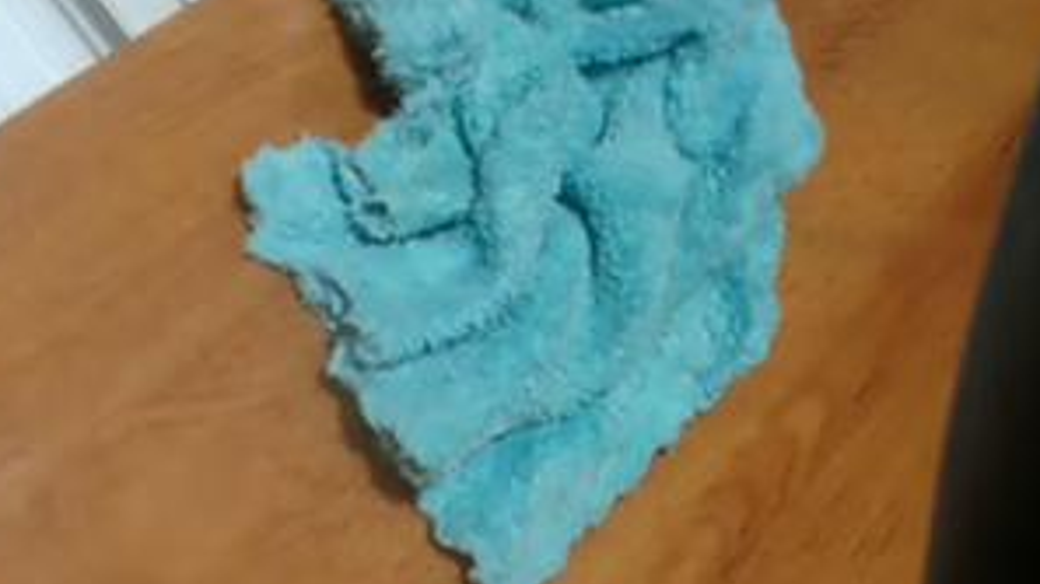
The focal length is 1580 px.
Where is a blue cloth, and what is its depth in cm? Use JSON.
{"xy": [527, 253], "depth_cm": 38.8}
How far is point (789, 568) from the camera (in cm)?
45.3
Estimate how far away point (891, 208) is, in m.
0.50
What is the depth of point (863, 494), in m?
0.47
